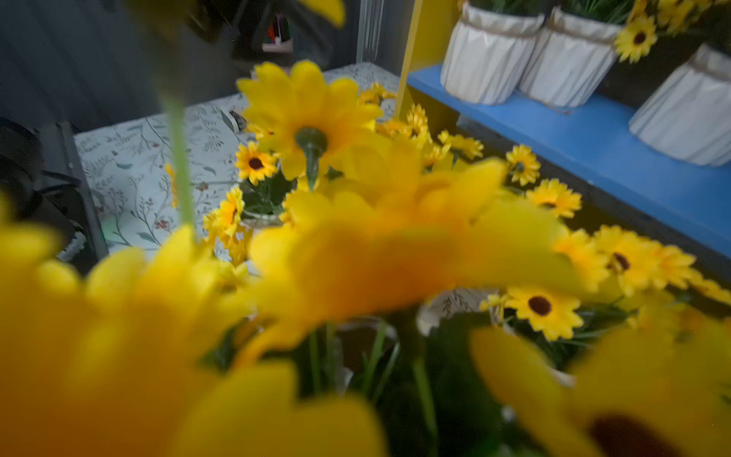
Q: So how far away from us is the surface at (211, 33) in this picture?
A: 18.7 centimeters.
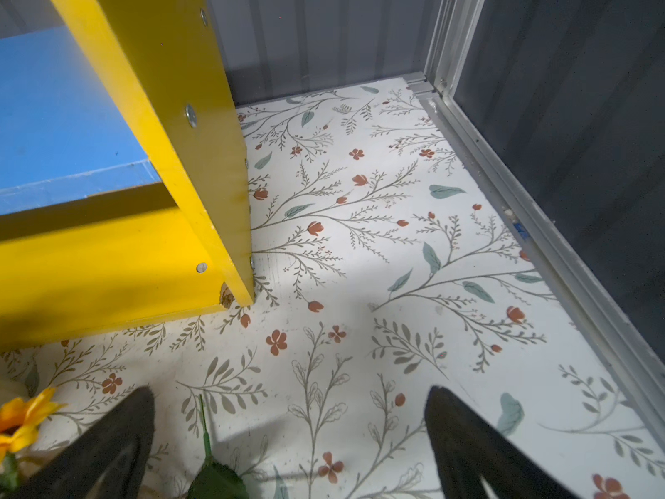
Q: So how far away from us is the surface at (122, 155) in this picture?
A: 10.9 centimeters.
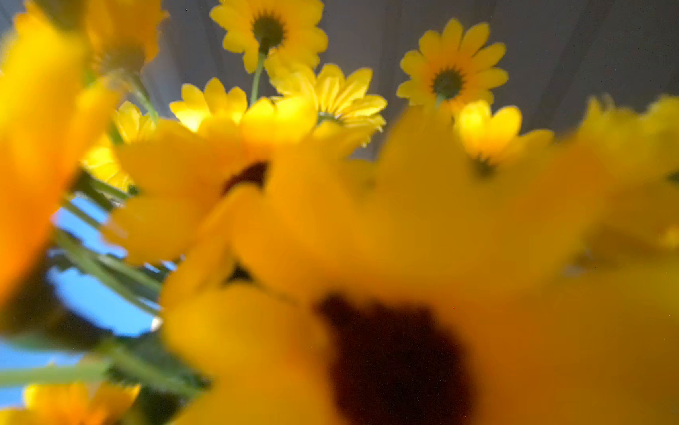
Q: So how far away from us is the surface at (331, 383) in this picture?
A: 7.2 centimeters.
